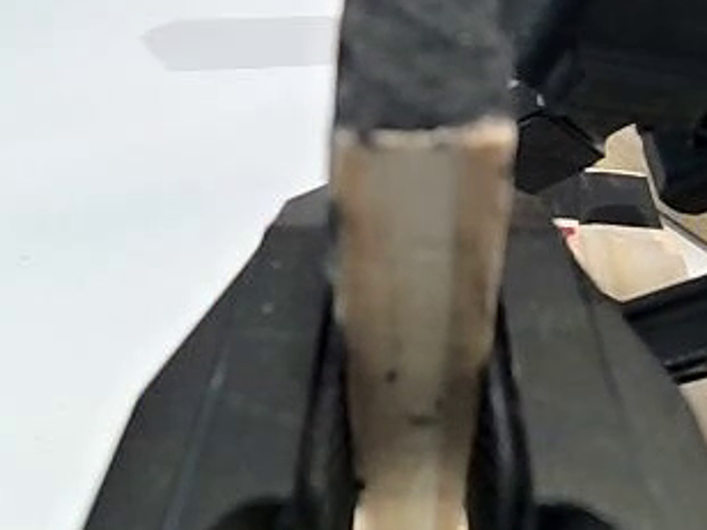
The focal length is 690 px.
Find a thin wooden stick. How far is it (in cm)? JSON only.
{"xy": [423, 118], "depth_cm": 4.9}
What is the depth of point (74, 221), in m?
0.232
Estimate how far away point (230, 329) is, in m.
0.068
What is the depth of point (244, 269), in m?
0.075
